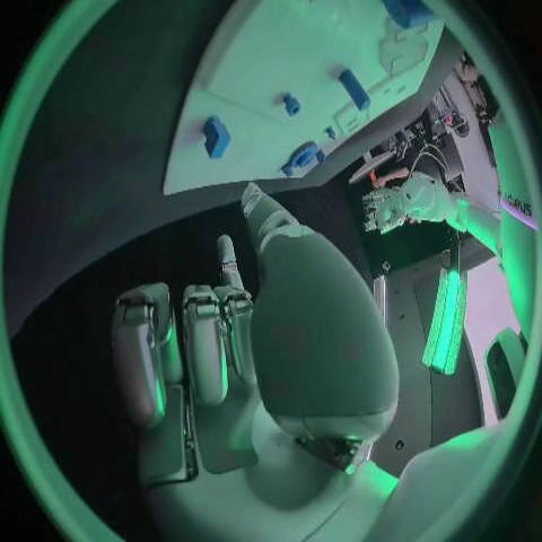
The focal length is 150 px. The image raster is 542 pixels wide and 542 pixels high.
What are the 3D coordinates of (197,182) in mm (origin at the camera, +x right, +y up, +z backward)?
(-91, 93, -175)

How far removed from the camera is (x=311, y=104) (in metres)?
0.142

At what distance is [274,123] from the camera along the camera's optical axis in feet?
0.495

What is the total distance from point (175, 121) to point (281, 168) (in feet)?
0.763

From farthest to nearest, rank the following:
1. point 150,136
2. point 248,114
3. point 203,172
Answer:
point 203,172
point 248,114
point 150,136

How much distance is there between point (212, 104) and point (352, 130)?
31.4 cm

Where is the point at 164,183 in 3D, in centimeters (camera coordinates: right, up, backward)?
(-11.4, 7.7, -13.7)

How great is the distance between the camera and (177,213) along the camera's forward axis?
0.221m

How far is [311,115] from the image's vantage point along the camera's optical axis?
0.166 m

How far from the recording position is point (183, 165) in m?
0.132

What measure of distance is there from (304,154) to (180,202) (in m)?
0.229

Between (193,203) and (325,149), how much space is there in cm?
31.5

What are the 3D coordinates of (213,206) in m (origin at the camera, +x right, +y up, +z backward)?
(-0.106, 0.104, -0.287)

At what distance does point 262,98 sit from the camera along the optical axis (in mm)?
102

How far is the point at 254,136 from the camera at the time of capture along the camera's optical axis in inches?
6.17

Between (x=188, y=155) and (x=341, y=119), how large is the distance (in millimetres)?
243

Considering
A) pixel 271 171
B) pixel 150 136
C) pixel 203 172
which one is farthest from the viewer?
pixel 271 171

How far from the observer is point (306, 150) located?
9.49 inches

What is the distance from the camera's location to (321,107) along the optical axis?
15.6 cm

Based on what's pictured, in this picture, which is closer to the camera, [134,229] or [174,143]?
[174,143]

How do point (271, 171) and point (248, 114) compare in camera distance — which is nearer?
point (248, 114)

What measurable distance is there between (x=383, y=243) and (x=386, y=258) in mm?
227

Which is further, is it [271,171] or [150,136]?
[271,171]
